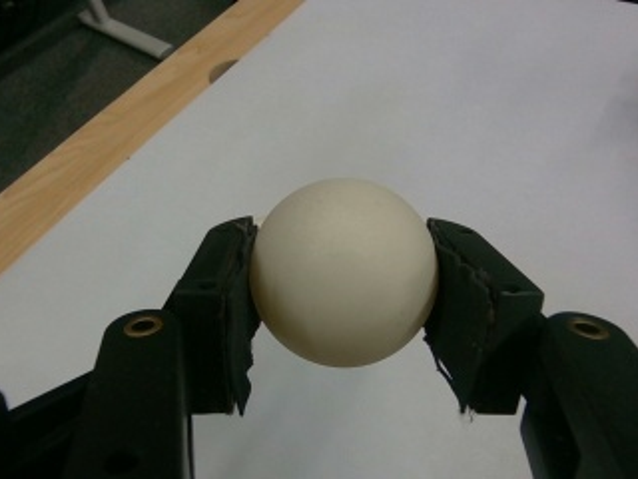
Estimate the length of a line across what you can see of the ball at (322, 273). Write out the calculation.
Real span ≈ 3.7 cm
Edge pixels: (250, 273), (437, 273)
Apparent span = 437 − 250 = 187 px
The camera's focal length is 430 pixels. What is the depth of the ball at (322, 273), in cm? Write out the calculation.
Distance = focal length × real span ÷ apparent span = 430 × 3.7 ÷ 187 = 8.5 cm
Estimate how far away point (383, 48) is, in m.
0.422
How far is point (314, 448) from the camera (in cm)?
23.5
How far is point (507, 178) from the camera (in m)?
0.323
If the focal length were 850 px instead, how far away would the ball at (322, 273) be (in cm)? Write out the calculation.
Distance = focal length × real span ÷ apparent span = 850 × 3.7 ÷ 187 = 16.8 cm
